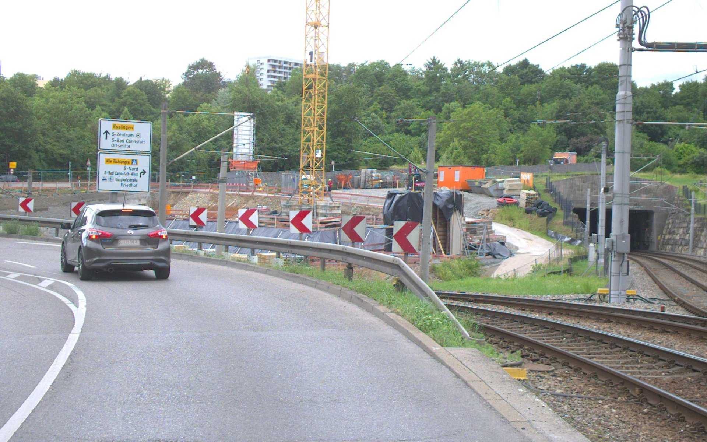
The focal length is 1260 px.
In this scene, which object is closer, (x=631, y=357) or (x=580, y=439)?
(x=580, y=439)

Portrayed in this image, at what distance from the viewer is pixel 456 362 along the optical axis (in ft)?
43.2

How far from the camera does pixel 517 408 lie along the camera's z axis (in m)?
10.3

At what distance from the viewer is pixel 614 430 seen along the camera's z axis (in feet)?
34.3

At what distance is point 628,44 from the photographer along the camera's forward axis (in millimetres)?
32872

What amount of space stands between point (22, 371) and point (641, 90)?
23.7 m

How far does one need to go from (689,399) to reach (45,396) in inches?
250

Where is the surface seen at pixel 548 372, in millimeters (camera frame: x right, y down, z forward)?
(2256, 1771, 14408)

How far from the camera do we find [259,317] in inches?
728

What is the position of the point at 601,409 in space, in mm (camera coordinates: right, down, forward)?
(2333, 1784, 11775)

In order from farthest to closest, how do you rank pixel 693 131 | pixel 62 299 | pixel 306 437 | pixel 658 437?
pixel 693 131
pixel 62 299
pixel 658 437
pixel 306 437

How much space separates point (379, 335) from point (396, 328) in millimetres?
797

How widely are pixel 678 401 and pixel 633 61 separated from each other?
2158cm

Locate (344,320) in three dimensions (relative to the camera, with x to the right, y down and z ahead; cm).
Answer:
(-9, 148, 1808)

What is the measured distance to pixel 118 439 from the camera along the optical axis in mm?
8900

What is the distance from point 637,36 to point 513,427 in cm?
2489

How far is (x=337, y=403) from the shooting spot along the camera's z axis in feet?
34.5

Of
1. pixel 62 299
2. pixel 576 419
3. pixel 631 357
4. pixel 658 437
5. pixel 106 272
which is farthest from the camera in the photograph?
pixel 106 272

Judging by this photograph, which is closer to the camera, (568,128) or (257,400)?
(257,400)

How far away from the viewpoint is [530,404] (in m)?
10.6

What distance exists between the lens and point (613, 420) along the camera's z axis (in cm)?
1103

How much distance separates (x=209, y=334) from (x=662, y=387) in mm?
5603
